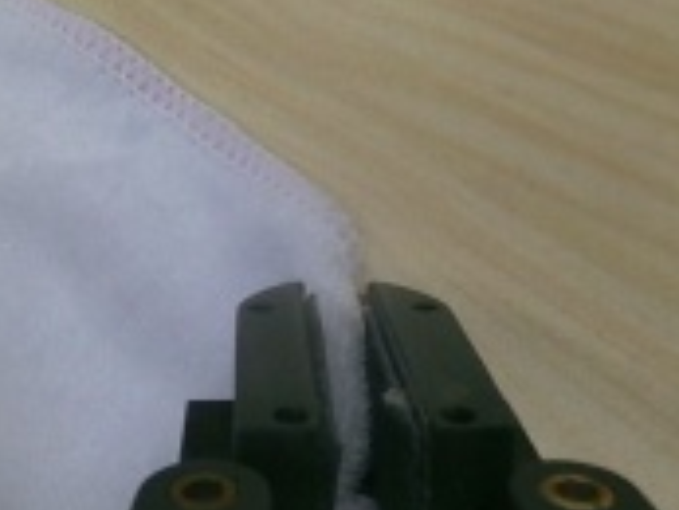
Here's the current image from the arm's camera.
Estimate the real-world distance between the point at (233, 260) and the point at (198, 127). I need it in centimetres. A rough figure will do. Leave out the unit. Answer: 3
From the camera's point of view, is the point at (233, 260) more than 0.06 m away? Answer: yes
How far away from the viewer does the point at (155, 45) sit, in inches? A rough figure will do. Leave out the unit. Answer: 6
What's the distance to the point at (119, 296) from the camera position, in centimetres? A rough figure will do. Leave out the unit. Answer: 12
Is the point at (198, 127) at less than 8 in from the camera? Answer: yes
